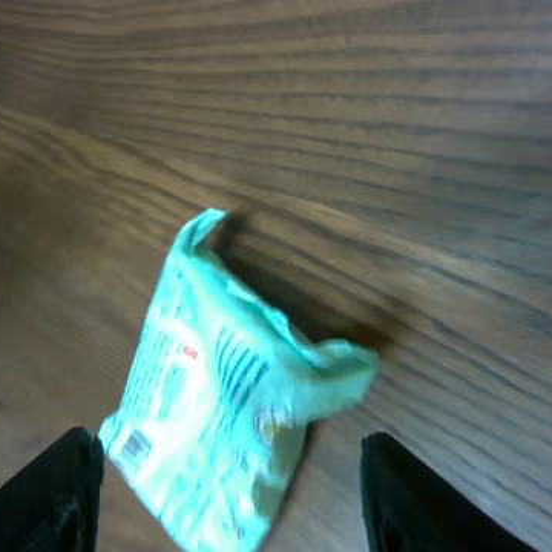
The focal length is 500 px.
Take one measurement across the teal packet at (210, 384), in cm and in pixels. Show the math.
Actual span ≈ 6.7 cm
Edge pixels: (140, 336), (303, 448)
Span in pixels = √((303 − 140)² + (448 − 336)²) = 198 px
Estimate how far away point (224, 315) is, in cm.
14.1
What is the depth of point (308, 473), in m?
0.169
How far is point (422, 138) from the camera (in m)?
0.137
